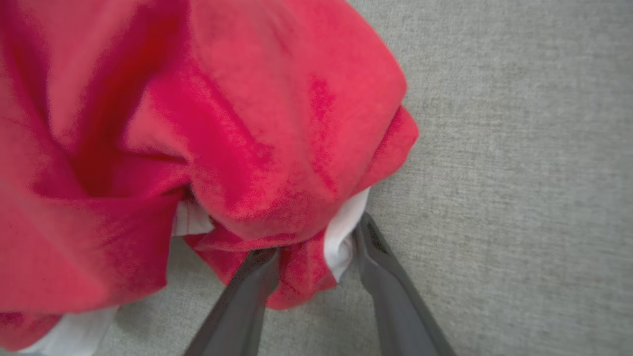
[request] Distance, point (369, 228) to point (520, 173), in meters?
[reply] 0.058 meters
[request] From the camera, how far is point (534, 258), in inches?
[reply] 3.1 inches
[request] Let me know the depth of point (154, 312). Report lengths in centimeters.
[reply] 12.6 centimeters
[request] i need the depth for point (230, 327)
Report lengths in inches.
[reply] 2.5 inches
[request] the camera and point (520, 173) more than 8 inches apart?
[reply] No
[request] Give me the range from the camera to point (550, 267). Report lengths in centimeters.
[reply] 7.6 centimeters
